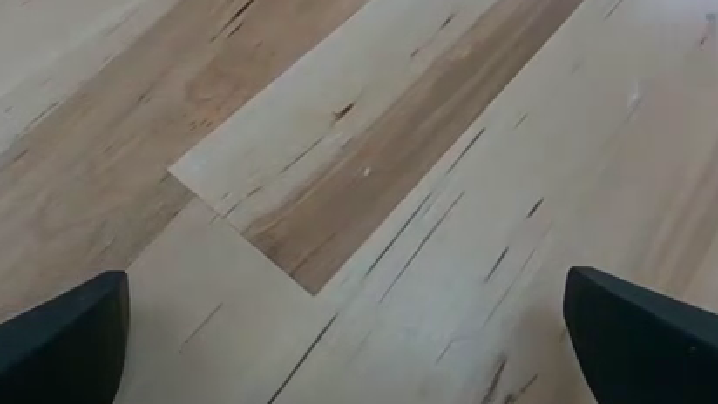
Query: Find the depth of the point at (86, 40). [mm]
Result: The camera is 140 mm from the point at (86, 40).
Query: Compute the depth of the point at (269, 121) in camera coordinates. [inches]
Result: Roughly 5.4 in from the viewpoint.
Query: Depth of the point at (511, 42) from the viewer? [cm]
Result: That's 16.0 cm.
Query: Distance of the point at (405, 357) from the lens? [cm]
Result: It's roughly 11.4 cm from the lens.
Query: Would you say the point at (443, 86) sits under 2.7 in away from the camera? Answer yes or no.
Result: No.
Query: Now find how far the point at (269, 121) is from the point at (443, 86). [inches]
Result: Estimated: 1.8 in.
